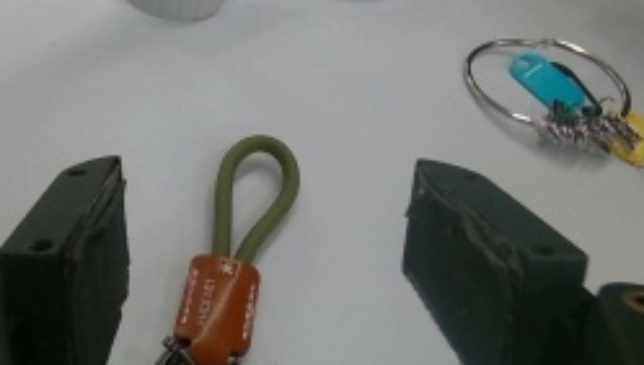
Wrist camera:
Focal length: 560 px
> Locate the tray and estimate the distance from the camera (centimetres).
This photo doesn't show any tray.
> With the spot at (x=94, y=195) as zero, what's the depth of the spot at (x=1, y=112)? Roughly is fine. Tell me briefly.
Around 12 cm, I think.
> how far apart the spot at (x=358, y=239) and the spot at (x=174, y=50)
Roughly is fine. Answer in a sentence.
I'd say 13 cm.
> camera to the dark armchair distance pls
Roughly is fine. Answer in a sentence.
I don't see any dark armchair in this image.
> what is distance of the yellow tag to the camera
Roughly is fine. Answer in a sentence.
The yellow tag sits about 34 cm away.
